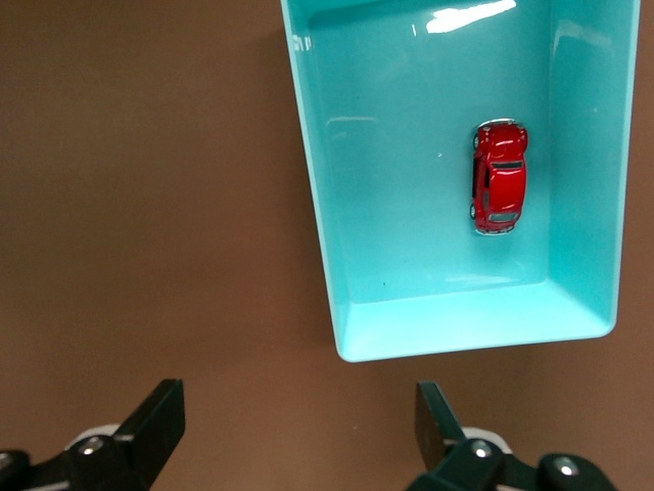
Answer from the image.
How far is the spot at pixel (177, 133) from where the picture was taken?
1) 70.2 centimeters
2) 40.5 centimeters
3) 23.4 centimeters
2
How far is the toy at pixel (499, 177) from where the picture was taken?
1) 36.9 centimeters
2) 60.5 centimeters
1
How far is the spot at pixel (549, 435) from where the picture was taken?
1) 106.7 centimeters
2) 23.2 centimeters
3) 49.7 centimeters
3
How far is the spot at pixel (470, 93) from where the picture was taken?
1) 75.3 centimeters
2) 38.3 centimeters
2
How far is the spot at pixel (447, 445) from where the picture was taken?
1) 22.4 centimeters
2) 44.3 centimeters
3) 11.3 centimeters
3
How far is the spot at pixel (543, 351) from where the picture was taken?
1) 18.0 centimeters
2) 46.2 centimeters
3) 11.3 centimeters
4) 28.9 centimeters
2
